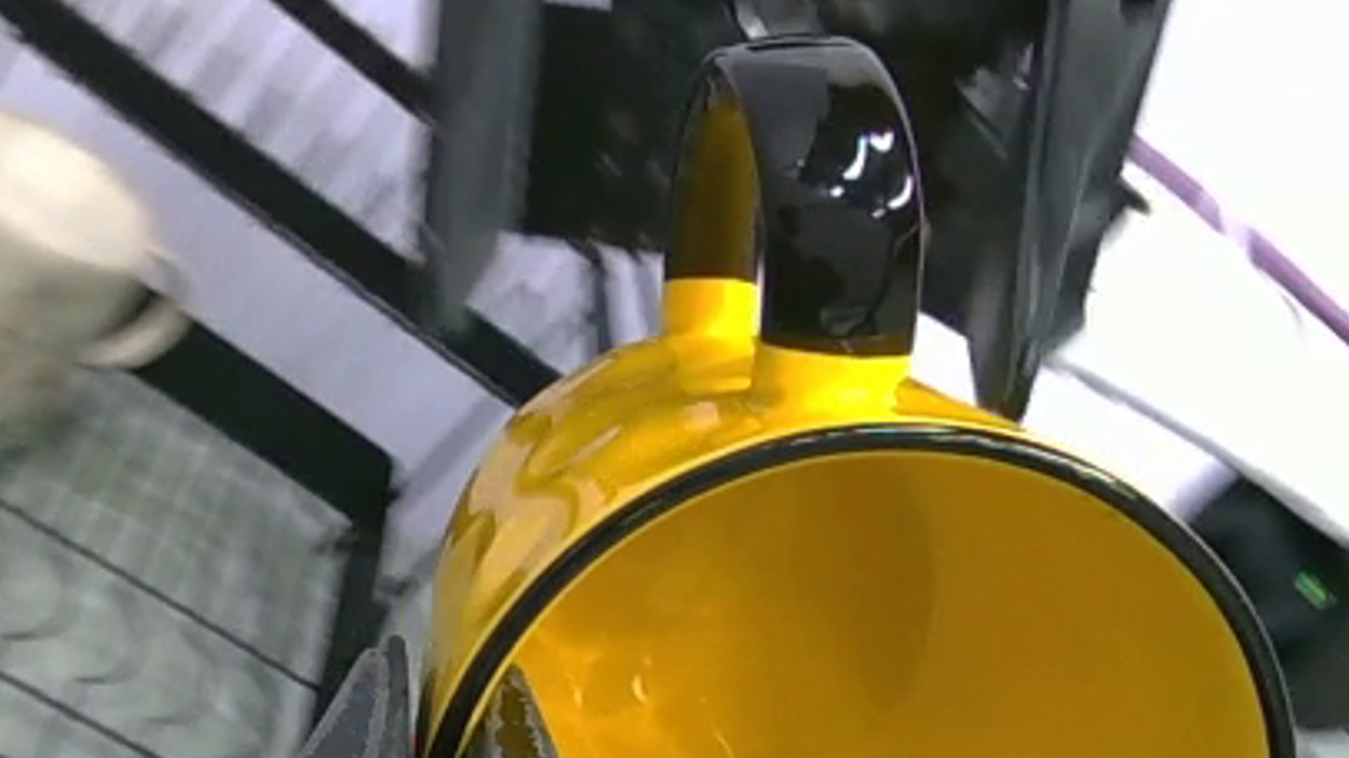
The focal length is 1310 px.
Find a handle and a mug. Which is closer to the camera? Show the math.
Handle: pixel (795, 254), depth ≈ 11.7 cm
Mug: pixel (14, 247), depth ≈ 52.4 cm
Comparison: 11.7 < 52.4
Answer: handle
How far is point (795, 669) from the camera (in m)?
0.17
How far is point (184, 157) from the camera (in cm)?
42.1
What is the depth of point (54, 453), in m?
0.61
